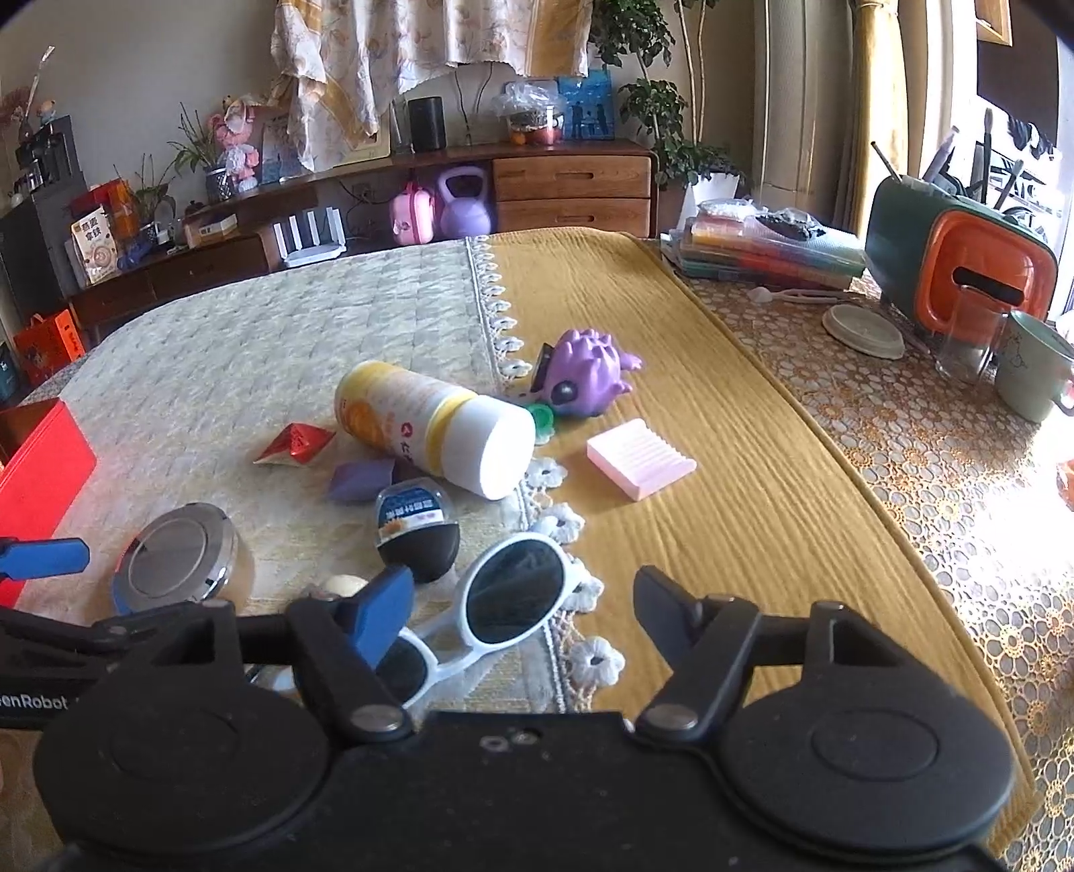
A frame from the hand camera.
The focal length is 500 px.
1. Would the NumPy slice img[:, img.shape[1] // 2:] include the red wrapper?
(A) no
(B) yes
A
2. If the purple toy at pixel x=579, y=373 were pushed straight toward the red wrapper, which way would it move from the camera's view, left or right?
(A) right
(B) left
B
